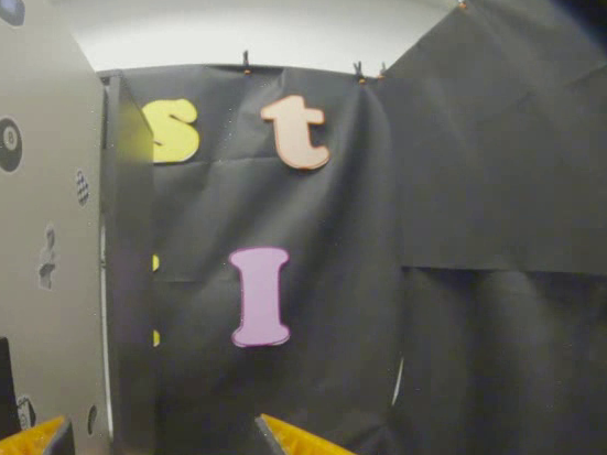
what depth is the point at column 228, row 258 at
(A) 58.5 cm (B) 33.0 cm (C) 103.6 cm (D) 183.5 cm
C
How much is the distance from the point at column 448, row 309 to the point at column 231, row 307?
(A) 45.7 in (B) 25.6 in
B
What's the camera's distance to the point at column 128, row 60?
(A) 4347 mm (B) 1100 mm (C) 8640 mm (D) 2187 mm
B
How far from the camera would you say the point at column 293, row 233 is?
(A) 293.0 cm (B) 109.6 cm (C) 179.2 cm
B
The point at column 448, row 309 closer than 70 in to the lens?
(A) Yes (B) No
A
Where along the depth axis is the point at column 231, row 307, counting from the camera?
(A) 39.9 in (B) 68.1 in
A
